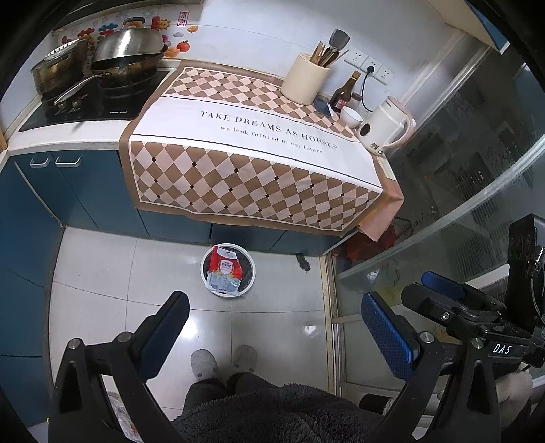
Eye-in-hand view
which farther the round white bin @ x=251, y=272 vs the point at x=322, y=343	point at x=322, y=343
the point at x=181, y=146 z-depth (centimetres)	44
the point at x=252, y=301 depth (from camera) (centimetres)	107
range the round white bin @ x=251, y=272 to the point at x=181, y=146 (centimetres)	61
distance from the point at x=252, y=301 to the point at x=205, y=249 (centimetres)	38
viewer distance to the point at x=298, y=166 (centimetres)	54
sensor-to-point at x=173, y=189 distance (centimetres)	55
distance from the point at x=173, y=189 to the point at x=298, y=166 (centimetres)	36
